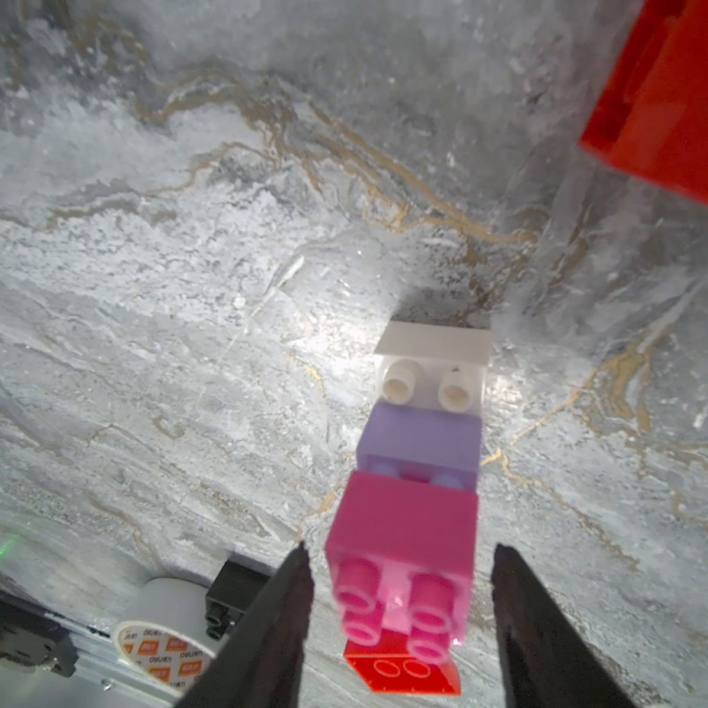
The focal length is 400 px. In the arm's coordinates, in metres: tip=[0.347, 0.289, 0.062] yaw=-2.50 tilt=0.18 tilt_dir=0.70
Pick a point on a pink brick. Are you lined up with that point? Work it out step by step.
Pink brick: at (407, 538)
Where the gripper would land: (409, 572)
Offset right in the picture ≈ 0.001 m
Offset up in the picture ≈ 0.018 m
Picture right, in the arm's axes = (cos(yaw), sin(yaw)) = (cos(-2.50), sin(-2.50)) = (-0.801, -0.598)
Picture up, in the arm's axes = (-sin(yaw), cos(yaw)) = (0.598, -0.801)
Move = offset right * picture right + offset up * picture up = 0.001 * (-0.801, -0.598) + 0.018 * (0.598, -0.801) = (0.010, -0.015) m
Target = tip + move = (0.347, 0.289) + (0.010, -0.015) = (0.357, 0.274) m
Length of the move = sqrt(0.010^2 + (-0.015)^2) = 0.018 m
Lined up (within 0.02 m)? 0.018 < 0.02, so yes
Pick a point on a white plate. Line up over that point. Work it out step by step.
White plate: at (433, 368)
Where the gripper would land: (409, 572)
Offset right in the picture ≈ 0.000 m
Offset up in the picture ≈ 0.035 m
Picture right, in the arm's axes = (cos(yaw), sin(yaw)) = (cos(-2.50), sin(-2.50)) = (-0.801, -0.598)
Picture up, in the arm's axes = (-sin(yaw), cos(yaw)) = (0.598, -0.801)
Move = offset right * picture right + offset up * picture up = 0.000 * (-0.801, -0.598) + 0.035 * (0.598, -0.801) = (0.021, -0.028) m
Target = tip + move = (0.347, 0.289) + (0.021, -0.028) = (0.368, 0.261) m
Length of the move = sqrt(0.021^2 + (-0.028)^2) = 0.035 m
Lined up before the move (within 0.02 m)? 0.035 >= 0.02, so no
